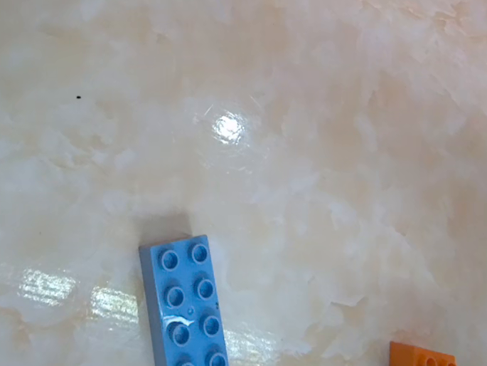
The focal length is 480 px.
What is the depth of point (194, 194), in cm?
26.7
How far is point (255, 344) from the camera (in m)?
0.26
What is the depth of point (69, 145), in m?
0.25
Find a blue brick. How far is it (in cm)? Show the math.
Position in the image: (185, 312)
Edges: (150, 322), (220, 310)
Size in pixels = √((220 - 150)² + (322 - 310)²) = 71 px
Actual size ≈ 3.5 cm
Distance from the camera = focal length × actual size / size in pixels = 480 × 3.5 / 71 = 23.7 cm
